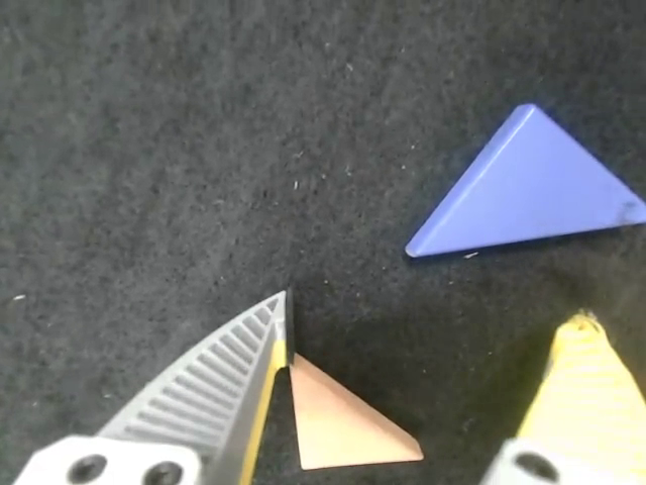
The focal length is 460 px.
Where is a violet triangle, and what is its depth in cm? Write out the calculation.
Location: (530, 193)
Opposite edges: (508, 116), (527, 240)
Apparent span = √((527 − 508)² + (240 − 116)²) = 125 px
True span ≈ 3.0 cm
Depth = focal length × true span / apparent span = 460 × 3.0 / 125 = 11.0 cm
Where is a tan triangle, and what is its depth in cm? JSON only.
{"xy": [343, 429], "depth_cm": 12.2}
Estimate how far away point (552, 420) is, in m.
0.085
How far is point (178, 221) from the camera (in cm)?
11.7
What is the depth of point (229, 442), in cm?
7.9
